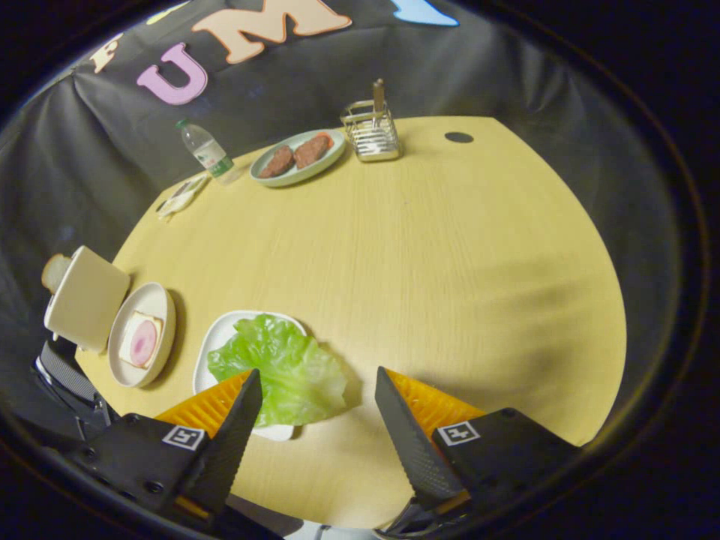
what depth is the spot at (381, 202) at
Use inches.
Around 13in
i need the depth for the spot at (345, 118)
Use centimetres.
Around 33cm
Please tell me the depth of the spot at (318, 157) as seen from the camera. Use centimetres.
Around 44cm
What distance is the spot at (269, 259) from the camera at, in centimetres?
Around 32cm
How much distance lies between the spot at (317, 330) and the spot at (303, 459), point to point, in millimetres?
Around 148mm
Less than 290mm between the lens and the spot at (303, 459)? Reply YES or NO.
YES
